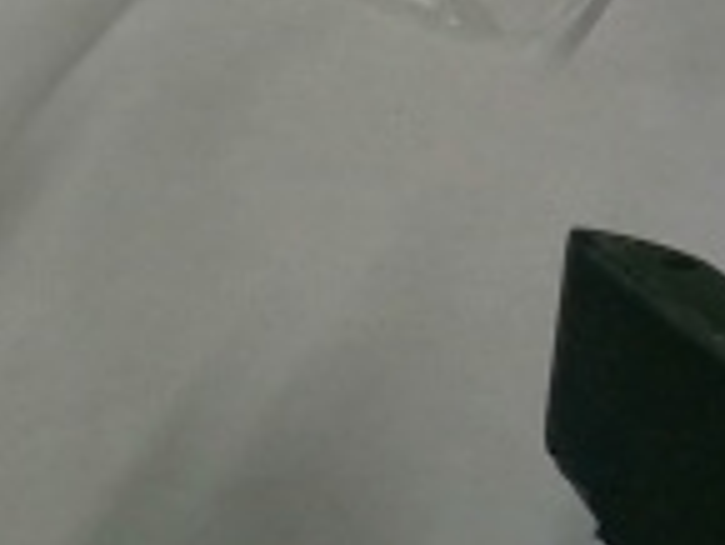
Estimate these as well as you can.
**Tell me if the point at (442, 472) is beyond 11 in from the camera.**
no

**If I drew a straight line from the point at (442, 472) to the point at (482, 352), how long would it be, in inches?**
~0.7 in

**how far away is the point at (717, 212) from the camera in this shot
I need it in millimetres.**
~157 mm

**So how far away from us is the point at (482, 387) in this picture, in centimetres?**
~14.3 cm

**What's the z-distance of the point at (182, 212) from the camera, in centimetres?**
~15.2 cm

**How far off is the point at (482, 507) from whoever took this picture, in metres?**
~0.136 m

